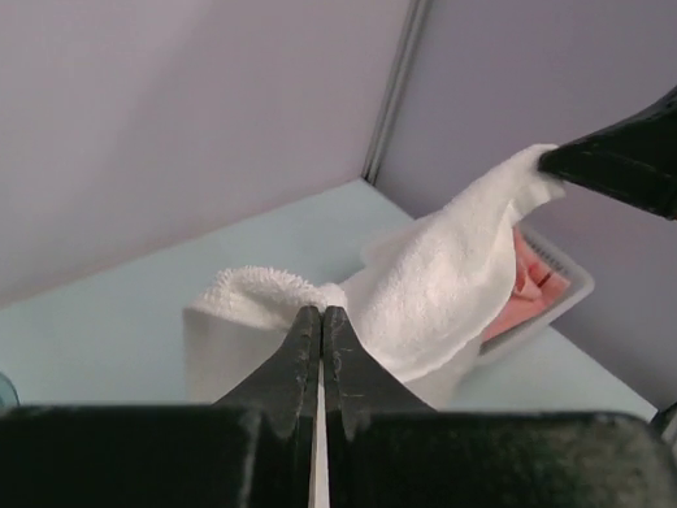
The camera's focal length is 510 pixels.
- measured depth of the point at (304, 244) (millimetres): 943
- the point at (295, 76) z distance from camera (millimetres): 848
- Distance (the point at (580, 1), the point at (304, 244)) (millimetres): 585
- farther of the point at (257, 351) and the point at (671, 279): point at (671, 279)
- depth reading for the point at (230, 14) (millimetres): 696
